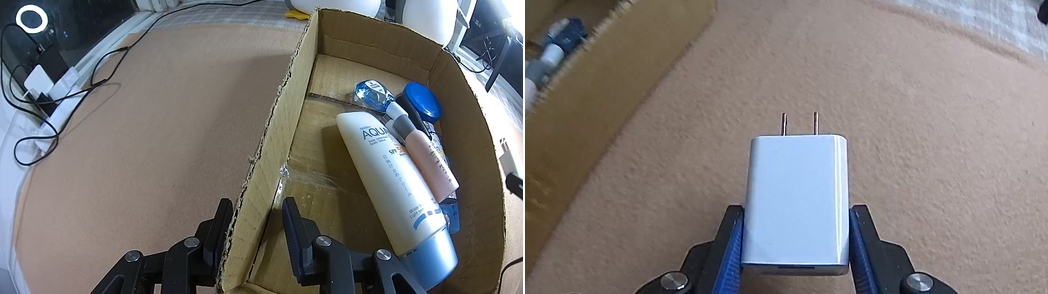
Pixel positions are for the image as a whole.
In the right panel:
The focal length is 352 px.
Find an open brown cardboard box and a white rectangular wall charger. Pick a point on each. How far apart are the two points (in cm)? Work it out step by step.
Open brown cardboard box: at (527, 179), depth ≈ 12.2 cm
White rectangular wall charger: at (796, 205), depth ≈ 10.9 cm
Difference across the image ≈ 12.0 cm
Depth difference = 12.2 − 10.9 = 1.3 cm
Distance = √(difference across the image² + depth difference²) = √(12.0² + 1.3²) = 12.1 cm
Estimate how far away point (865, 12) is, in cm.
23.8
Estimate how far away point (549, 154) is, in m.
0.131
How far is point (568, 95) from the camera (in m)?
0.132
